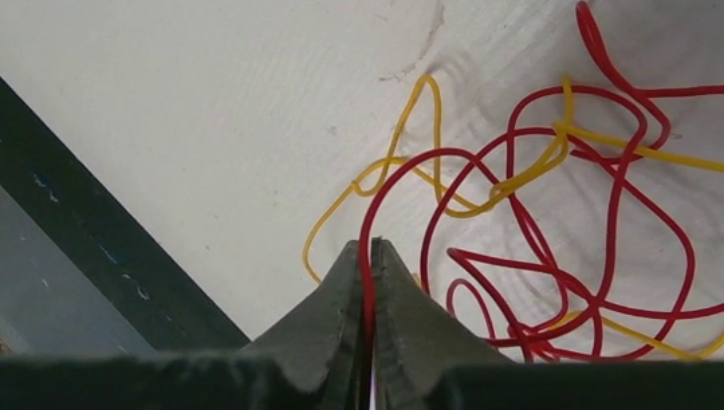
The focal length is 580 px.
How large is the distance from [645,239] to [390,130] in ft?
0.281

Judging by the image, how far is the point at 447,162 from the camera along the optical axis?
190 mm

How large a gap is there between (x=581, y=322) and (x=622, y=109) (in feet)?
0.250

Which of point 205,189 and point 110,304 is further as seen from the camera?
point 110,304

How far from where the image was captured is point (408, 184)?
205 mm

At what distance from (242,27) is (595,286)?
0.151m

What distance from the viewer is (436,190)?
0.651 feet

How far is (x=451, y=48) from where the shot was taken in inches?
6.56

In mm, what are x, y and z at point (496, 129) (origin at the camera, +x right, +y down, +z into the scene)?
(40, -23, 172)

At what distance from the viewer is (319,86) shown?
0.204 meters

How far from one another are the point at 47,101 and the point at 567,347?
0.301m

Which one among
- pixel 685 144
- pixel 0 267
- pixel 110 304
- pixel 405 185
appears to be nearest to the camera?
pixel 685 144

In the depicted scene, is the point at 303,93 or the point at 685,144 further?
the point at 303,93

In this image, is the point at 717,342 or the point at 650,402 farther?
the point at 717,342

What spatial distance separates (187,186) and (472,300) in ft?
0.507

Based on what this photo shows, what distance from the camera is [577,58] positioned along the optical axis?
5.80 inches

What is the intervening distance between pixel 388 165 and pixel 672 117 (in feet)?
0.306

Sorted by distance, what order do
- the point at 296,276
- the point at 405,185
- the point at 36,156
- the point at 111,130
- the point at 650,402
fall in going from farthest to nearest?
the point at 36,156 → the point at 111,130 → the point at 296,276 → the point at 405,185 → the point at 650,402

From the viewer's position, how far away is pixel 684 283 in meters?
0.164

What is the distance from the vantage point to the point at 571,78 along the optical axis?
0.494 ft

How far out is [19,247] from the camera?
50.9 centimetres

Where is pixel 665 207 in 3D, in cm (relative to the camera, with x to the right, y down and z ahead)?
(8.3, 0.0, 15.5)

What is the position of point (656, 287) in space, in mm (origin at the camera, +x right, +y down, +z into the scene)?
(87, 24, 170)
